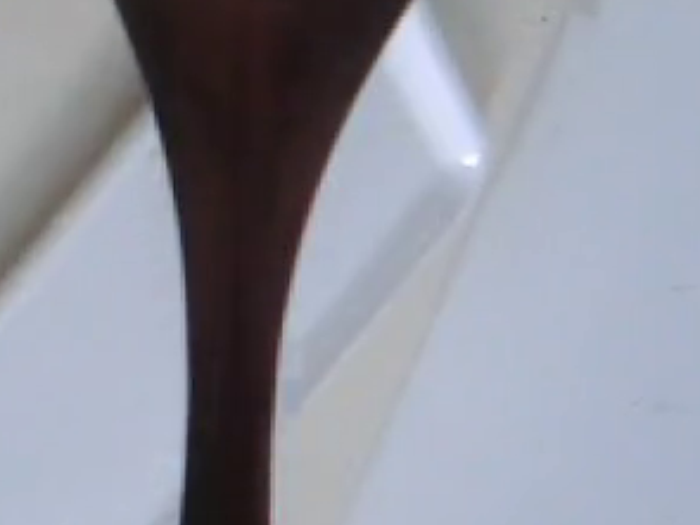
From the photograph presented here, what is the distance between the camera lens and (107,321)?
0.348 m

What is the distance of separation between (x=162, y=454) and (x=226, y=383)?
0.330 meters

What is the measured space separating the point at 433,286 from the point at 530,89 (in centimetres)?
9.6

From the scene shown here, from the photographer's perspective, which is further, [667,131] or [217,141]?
[667,131]

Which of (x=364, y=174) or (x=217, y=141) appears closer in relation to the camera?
(x=217, y=141)

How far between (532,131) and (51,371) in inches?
9.45

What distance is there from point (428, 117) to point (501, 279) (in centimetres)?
11.6

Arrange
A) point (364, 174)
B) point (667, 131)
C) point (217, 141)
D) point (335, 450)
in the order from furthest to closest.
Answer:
point (335, 450), point (667, 131), point (364, 174), point (217, 141)

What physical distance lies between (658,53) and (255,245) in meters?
0.381

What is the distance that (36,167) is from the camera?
292mm

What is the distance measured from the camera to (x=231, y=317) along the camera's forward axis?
100mm

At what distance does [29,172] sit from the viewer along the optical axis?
0.291m

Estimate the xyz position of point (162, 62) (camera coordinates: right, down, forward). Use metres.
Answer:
(-0.016, -0.017, 0.099)

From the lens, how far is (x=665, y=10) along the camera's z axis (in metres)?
0.449

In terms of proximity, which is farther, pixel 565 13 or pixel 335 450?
pixel 335 450

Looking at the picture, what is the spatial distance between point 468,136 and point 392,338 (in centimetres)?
11.4

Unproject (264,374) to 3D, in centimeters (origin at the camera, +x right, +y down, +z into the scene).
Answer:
(-0.7, 1.0, 10.1)

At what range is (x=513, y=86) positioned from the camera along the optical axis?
474 mm

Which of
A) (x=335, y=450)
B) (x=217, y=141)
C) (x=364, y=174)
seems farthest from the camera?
(x=335, y=450)

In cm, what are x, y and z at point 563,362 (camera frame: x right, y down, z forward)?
(9.0, 4.3, 50.8)

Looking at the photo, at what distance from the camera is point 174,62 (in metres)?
0.099

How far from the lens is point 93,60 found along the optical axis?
0.946 ft

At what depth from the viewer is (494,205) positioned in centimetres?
51.4
